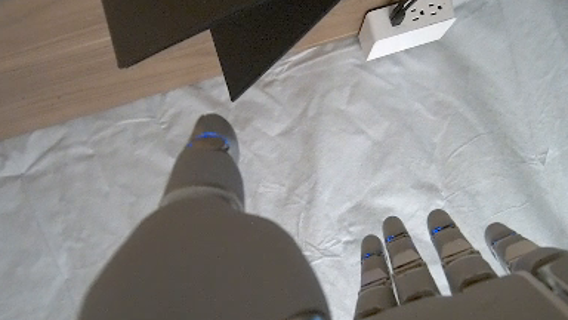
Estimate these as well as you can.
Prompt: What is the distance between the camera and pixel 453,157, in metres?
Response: 0.559 metres from the camera.

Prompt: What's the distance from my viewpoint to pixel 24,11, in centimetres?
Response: About 36.5 centimetres from the camera.

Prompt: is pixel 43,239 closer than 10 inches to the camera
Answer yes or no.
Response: No

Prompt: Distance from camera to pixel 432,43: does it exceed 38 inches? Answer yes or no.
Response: No

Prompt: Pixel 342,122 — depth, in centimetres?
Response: Close to 58.2 centimetres.

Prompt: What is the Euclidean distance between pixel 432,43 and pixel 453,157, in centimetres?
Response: Close to 19.0 centimetres.

